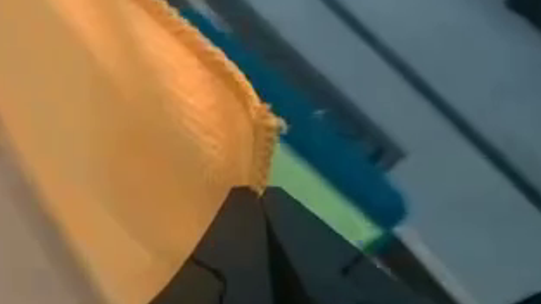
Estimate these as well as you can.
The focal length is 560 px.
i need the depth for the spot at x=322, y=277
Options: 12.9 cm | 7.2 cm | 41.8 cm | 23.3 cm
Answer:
7.2 cm
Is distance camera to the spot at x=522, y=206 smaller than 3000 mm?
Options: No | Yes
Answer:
Yes
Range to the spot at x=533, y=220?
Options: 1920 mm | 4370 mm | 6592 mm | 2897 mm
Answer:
1920 mm
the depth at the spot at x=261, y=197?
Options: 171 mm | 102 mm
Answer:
102 mm
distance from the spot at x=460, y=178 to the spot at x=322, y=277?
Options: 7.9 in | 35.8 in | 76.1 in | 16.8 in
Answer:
76.1 in
